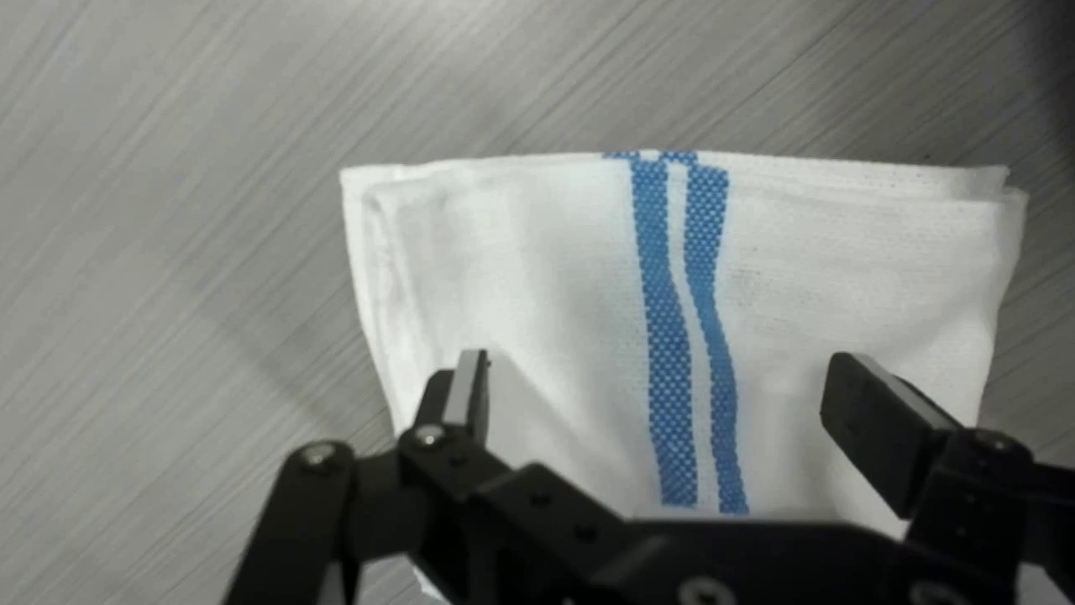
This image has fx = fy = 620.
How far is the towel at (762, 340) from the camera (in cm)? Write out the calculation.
Real size: about 17.3 cm
Endpoints: (361, 319), (991, 353)
Size in the image = sqrt((991 - 361)^2 + (353 - 319)^2) = 631 px
Depth = focal length * real size / size in the image = 620 * 17.3 / 631 = 17.0 cm
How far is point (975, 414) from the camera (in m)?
0.168
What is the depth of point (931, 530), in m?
0.087
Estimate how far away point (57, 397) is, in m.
0.210
